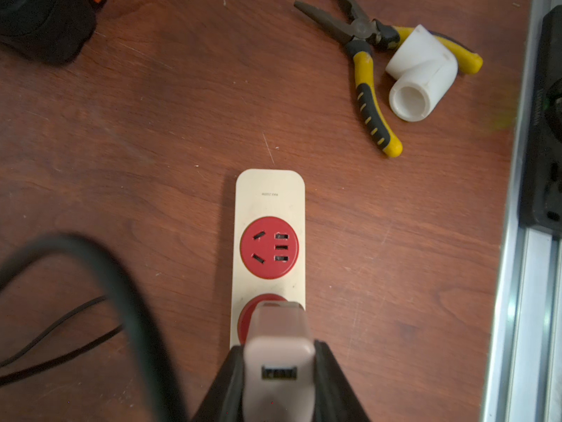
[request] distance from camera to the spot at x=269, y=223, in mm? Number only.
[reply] 185
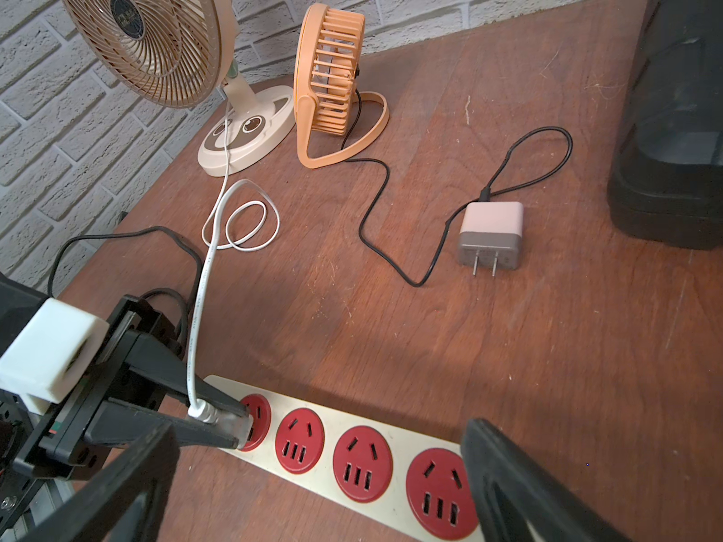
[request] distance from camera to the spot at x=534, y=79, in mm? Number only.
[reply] 344
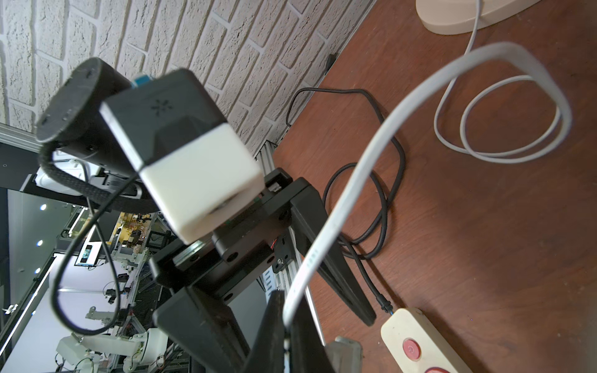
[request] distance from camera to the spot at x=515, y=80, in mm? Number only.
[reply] 222
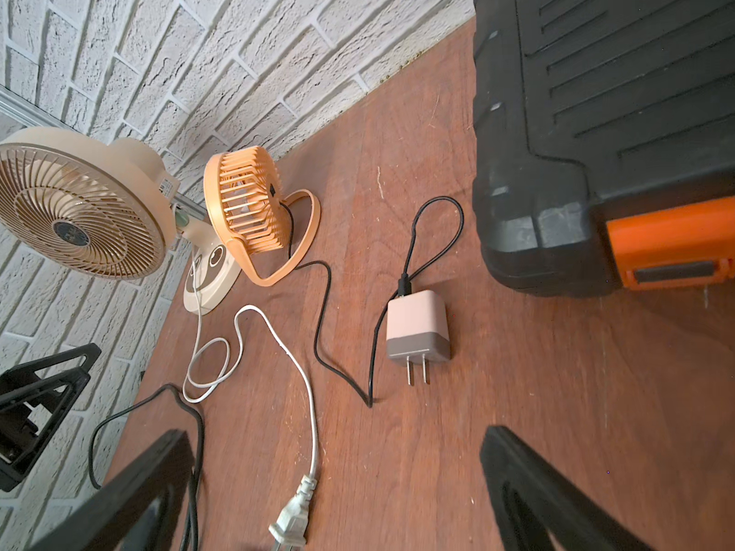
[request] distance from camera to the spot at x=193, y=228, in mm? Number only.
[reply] 550
